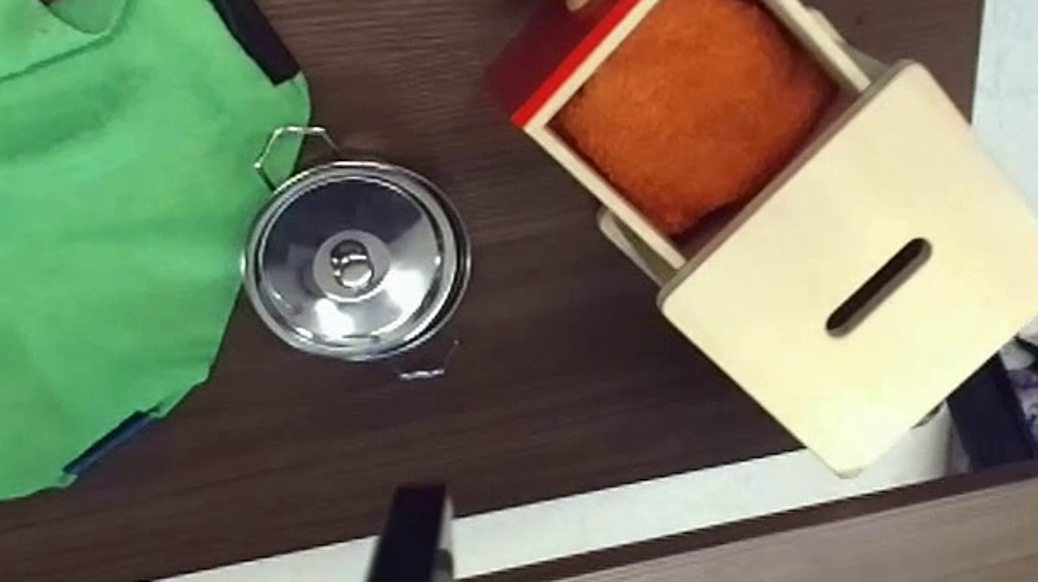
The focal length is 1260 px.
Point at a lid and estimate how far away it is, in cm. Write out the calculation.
Pixel: (353, 260)
Endpoints: (246, 260), (466, 260)
Size in the image = 466 - 246 = 220 px
Real size: about 9.9 cm
Distance = focal length * real size / size in the image = 1260 * 9.9 / 220 = 56.7 cm
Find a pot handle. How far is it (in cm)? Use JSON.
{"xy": [291, 131], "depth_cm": 57.2}
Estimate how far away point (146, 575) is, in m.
0.670
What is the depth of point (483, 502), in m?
0.696
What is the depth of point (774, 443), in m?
0.726
